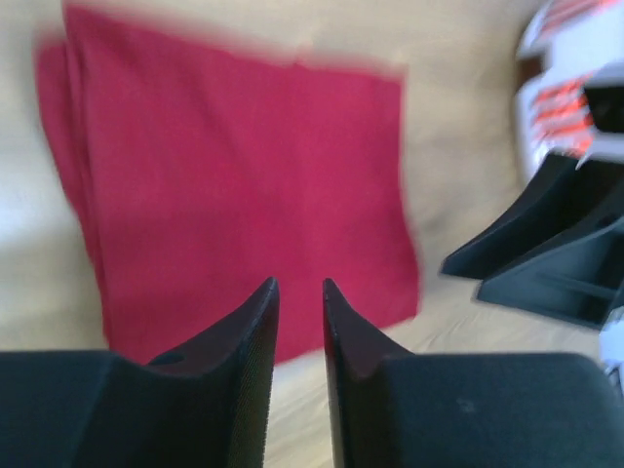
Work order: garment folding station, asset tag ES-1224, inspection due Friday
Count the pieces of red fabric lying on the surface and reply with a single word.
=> One
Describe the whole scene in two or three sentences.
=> A folded crimson cloth rests on a pale tan surface, with the dark fingers of a gripper at the bottom of the view. At the right edge another dark, pronged object reaches in. Behind it in the upper right corner is a blurry white item with orange-red markings.
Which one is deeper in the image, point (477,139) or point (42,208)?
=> Point (477,139).
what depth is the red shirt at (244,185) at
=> 26.2 cm.
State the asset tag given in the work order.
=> ES-1224
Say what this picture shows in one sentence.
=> A folded piece of deep red cloth lies on a light wooden-looking surface, seen past the dark jaws of a gripper.
